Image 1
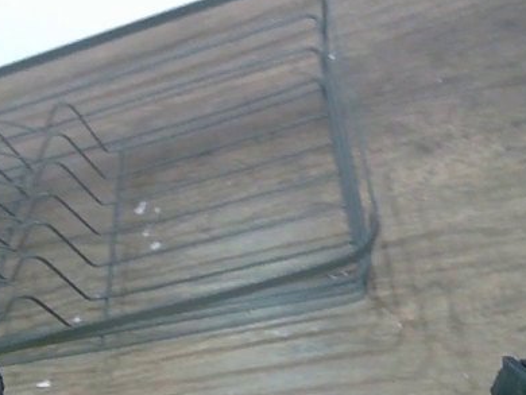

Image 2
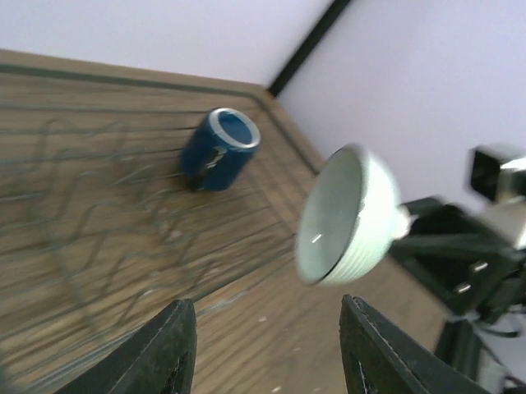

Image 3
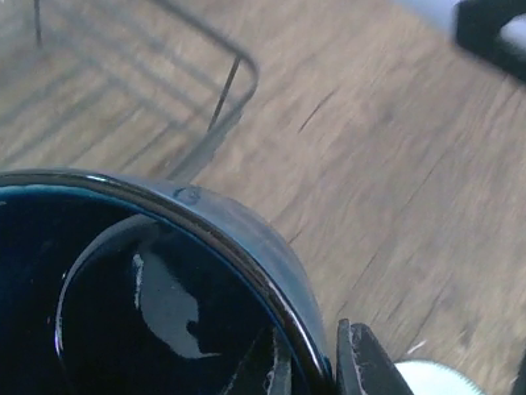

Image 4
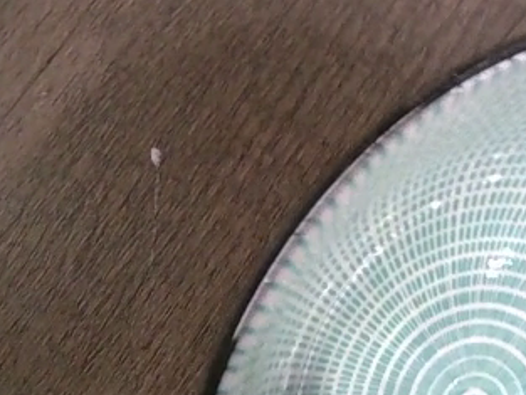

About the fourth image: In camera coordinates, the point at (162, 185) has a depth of 5 inches.
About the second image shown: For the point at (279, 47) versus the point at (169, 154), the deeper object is the point at (279, 47).
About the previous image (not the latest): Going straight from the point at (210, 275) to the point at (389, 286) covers 10 inches.
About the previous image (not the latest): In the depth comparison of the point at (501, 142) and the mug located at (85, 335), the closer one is the mug located at (85, 335).
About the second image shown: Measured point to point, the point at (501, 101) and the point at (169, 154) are 24 inches apart.
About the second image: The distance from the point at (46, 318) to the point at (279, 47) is 28 inches.
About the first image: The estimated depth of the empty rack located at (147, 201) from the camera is 18 inches.
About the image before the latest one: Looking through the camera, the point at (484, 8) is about 5 inches away.
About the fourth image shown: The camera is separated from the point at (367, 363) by 4 inches.
